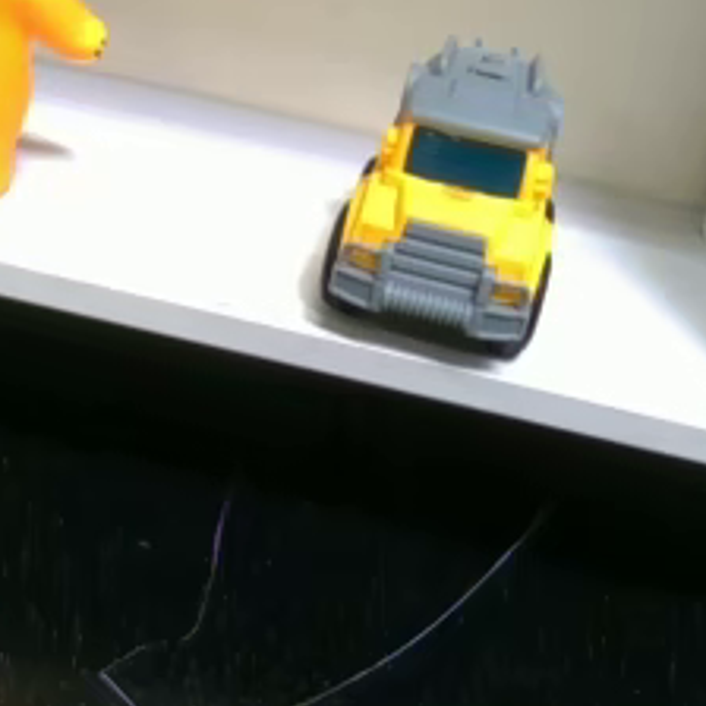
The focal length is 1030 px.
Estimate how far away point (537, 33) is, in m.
0.42
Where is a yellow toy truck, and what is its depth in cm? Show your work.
Location: (449, 222)
Edge pixels: (371, 165), (553, 216)
Size in the image = √((553 - 371)² + (216 - 165)²) = 189 px
Real size ≈ 5.2 cm
Depth = focal length × real size / size in the image = 1030 × 5.2 / 189 = 28.3 cm
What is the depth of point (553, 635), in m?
0.35
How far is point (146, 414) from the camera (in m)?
0.42
